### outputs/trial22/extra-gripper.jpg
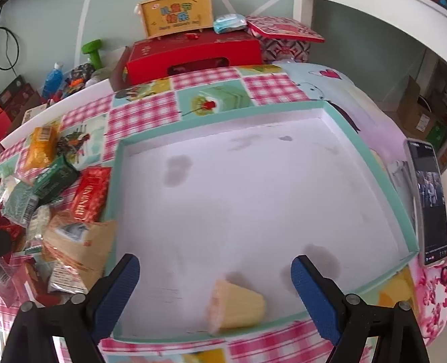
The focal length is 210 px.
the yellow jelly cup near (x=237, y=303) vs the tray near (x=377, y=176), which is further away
the tray
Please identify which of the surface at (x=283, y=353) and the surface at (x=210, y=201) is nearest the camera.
the surface at (x=283, y=353)
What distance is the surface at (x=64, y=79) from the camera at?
approx. 49.3 centimeters
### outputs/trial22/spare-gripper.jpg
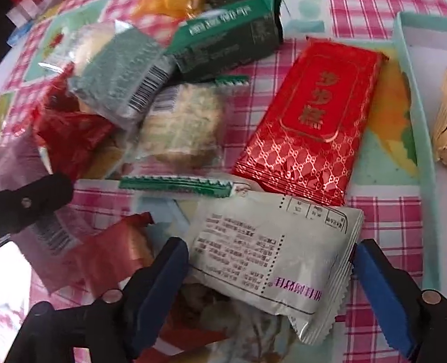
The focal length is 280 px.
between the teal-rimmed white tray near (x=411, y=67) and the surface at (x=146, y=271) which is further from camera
the teal-rimmed white tray near (x=411, y=67)
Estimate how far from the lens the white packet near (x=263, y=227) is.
approx. 11.7 centimeters
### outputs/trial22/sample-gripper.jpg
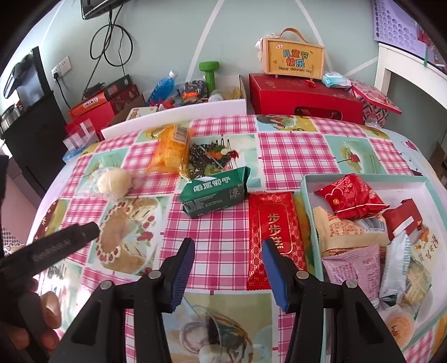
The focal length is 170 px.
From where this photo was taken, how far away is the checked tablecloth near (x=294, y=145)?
approx. 26.2 centimeters
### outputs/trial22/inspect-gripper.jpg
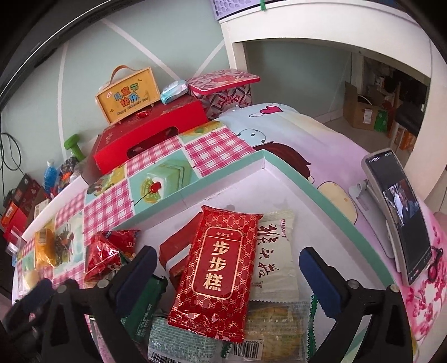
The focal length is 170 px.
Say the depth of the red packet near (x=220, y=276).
approx. 12.4 centimeters
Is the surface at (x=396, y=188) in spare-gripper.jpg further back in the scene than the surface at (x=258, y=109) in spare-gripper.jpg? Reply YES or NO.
NO
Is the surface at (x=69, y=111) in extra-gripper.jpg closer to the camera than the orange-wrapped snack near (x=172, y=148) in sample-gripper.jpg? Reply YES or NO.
NO
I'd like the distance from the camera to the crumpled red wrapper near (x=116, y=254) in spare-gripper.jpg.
approx. 12.7 centimeters
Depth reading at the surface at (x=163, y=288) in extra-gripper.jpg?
approx. 16.3 centimeters
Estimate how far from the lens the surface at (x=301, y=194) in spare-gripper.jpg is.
approx. 12.9 centimeters
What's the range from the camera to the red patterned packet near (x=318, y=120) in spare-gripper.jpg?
approx. 13.7 centimeters
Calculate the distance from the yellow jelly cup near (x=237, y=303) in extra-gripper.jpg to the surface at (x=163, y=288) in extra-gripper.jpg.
approx. 7.4 centimeters
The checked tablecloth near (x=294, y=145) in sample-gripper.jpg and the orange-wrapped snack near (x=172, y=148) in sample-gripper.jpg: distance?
approx. 19.2 centimeters
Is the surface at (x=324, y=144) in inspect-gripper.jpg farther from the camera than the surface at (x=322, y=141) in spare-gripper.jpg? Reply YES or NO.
YES
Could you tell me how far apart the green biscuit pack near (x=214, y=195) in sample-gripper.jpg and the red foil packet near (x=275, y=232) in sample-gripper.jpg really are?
approx. 7.4 centimeters
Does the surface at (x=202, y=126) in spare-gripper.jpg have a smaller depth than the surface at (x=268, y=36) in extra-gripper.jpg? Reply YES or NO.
YES
